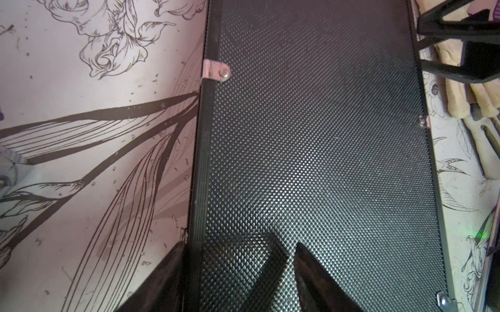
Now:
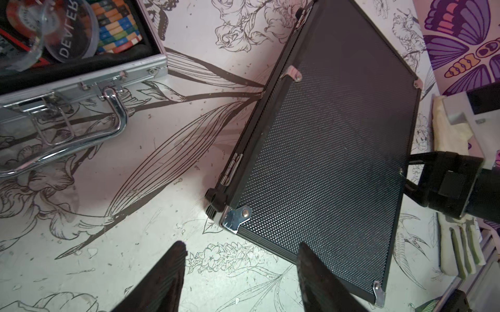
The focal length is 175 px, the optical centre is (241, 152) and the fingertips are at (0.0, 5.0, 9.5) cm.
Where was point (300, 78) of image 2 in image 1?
[226, 71]
